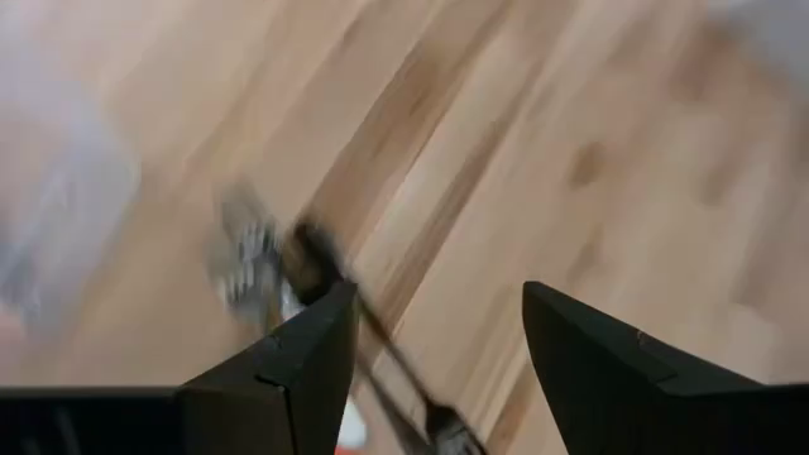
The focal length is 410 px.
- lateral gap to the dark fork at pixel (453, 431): 1.9 centimeters right
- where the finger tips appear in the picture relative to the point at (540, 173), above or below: Below
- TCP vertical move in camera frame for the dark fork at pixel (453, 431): Down
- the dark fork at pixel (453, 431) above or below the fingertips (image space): Below
